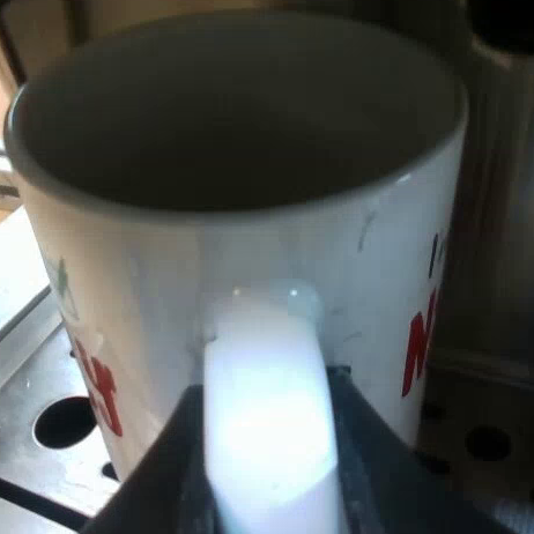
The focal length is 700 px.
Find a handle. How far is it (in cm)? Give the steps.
Pixel: (269, 430)
Edges: (205, 412), (331, 408)
Size in the image = sqrt((331 - 205)^2 + (412 - 408)^2) = 126 px
Real size: about 1.6 cm
Distance from the camera = focal length * real size / size in the image = 700 * 1.6 / 126 = 8.9 cm
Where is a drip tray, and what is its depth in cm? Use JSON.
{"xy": [26, 471], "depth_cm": 19.3}
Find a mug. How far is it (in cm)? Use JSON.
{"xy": [236, 176], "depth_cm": 17.4}
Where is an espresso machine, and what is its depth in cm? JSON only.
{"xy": [521, 422], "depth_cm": 17.8}
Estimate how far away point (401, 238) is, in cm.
11.6
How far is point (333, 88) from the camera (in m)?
0.154
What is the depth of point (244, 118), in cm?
16.4
